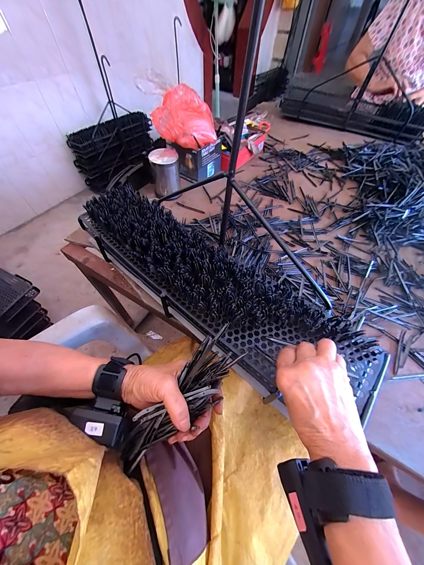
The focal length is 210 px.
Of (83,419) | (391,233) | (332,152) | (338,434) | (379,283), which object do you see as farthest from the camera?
(332,152)

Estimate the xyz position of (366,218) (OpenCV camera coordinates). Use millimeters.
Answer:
(434, -179, 584)

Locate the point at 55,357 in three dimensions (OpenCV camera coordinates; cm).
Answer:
(-19.4, 9.3, 25.9)

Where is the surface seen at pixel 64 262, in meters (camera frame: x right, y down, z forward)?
(-0.814, -0.108, 1.148)

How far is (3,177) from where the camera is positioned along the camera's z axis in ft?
3.52

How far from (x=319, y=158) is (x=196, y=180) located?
0.48m

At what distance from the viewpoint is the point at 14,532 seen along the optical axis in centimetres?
16.1

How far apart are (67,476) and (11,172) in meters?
1.50

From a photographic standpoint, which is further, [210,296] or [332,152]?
[332,152]

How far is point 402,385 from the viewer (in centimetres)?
36.3

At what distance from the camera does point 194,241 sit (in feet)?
1.24

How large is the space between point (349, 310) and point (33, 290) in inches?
39.84

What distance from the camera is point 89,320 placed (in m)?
0.34

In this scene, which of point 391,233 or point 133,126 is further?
point 133,126

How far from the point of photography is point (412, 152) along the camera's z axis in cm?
74.0

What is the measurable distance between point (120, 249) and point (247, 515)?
18.14 inches

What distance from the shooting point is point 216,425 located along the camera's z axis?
0.33 m

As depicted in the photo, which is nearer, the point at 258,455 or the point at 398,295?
the point at 258,455

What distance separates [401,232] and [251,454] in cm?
65.2

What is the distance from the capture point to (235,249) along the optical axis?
1.675ft

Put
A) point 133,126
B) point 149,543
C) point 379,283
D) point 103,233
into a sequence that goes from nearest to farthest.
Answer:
point 149,543 < point 103,233 < point 379,283 < point 133,126

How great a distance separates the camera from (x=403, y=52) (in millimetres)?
878

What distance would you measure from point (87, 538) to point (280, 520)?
24.6 cm
